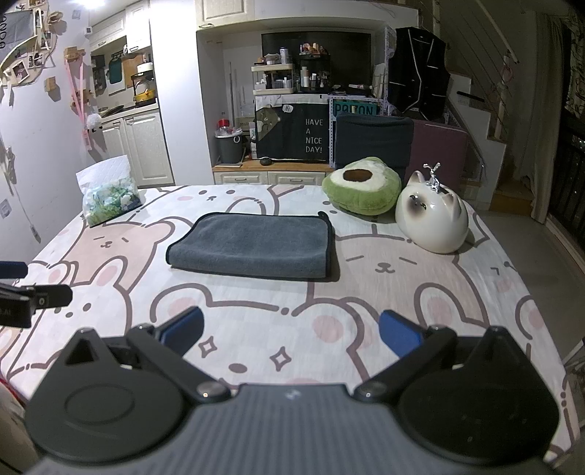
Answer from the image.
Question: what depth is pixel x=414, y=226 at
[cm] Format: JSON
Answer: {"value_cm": 48.9}

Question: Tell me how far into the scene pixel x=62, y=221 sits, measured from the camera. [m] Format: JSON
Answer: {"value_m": 0.849}

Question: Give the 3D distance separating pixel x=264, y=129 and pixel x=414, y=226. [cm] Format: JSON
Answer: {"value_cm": 192.2}

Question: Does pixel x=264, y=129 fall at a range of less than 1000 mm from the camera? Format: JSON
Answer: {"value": false}

